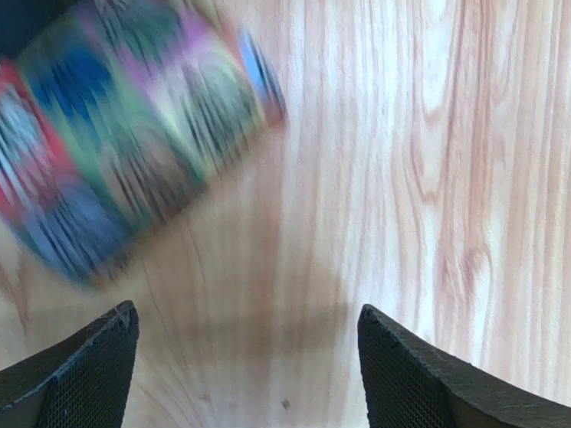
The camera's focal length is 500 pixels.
Straight-line range from the fingertips to the fabric at <97, 125>: 68 mm.
